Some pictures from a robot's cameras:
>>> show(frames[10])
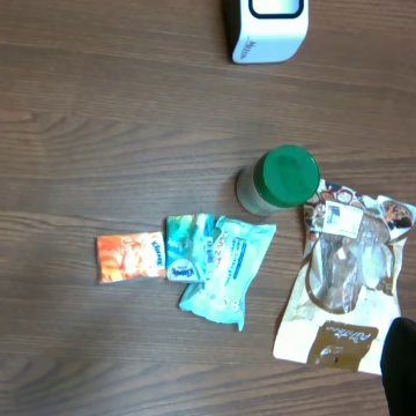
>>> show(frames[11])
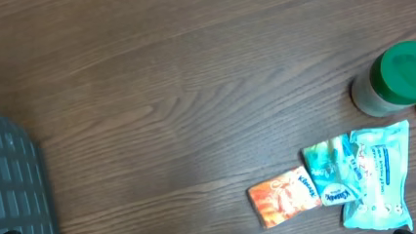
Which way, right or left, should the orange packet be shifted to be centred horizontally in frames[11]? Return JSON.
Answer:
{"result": "left"}
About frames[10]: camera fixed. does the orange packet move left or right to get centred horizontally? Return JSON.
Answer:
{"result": "right"}
